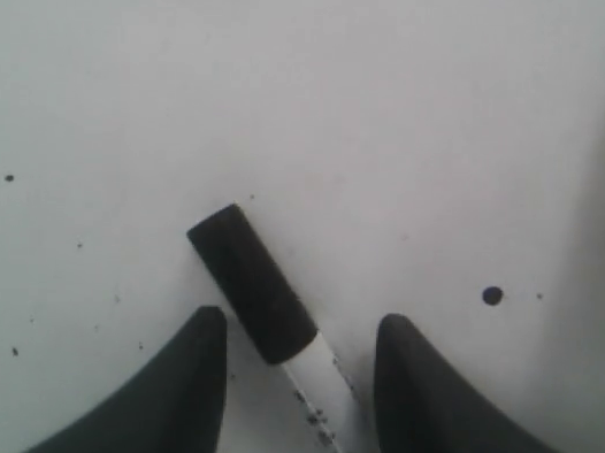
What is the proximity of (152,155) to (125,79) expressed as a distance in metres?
0.02

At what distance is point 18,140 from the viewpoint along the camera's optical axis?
0.13m

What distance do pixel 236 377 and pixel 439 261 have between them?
0.05 m

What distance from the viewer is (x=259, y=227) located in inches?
4.93

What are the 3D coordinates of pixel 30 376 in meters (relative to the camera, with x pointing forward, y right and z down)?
(0.140, -0.064, 0.035)

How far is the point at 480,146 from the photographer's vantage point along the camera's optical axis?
0.382 ft

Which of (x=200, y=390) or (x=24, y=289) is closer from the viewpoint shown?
(x=200, y=390)

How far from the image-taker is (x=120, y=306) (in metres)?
0.13

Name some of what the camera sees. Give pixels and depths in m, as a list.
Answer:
- white marker [316,394]: 0.123 m

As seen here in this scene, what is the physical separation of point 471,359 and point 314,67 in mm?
70

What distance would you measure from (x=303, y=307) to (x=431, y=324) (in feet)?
0.09

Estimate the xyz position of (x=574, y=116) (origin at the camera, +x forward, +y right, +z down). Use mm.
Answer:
(113, 53, -21)

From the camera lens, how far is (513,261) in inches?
4.78

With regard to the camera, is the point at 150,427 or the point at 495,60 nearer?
the point at 150,427

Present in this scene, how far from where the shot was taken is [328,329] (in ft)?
0.42

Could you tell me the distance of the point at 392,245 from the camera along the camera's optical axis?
0.12m

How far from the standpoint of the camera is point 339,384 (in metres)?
0.12
